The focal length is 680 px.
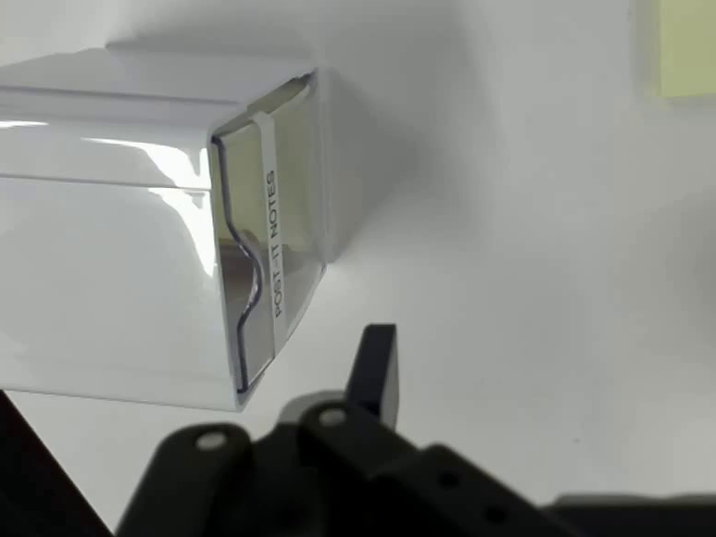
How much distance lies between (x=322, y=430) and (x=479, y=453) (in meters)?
0.33

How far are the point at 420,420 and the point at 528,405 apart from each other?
0.07 meters

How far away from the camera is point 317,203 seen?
0.34m

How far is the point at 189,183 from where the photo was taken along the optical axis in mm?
225

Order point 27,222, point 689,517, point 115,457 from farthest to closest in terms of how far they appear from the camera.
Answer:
point 115,457
point 27,222
point 689,517

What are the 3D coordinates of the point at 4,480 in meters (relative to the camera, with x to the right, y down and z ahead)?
(-0.776, 0.471, 1.654)

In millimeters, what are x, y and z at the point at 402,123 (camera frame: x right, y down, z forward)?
(23, -73, 340)

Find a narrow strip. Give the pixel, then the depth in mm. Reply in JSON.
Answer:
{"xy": [273, 225], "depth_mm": 269}

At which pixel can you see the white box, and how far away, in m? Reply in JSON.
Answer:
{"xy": [81, 290], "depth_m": 0.254}

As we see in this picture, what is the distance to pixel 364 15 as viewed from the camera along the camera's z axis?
0.32 meters

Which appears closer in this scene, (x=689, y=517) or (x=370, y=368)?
(x=689, y=517)

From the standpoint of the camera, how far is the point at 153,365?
10.32 inches

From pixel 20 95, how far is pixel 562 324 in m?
0.27

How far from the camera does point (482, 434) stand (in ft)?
1.35

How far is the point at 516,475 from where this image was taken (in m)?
0.42

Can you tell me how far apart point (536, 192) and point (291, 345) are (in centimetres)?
17.2

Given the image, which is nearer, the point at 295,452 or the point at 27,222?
the point at 295,452

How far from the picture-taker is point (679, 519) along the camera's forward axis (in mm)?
88

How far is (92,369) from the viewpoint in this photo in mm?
271
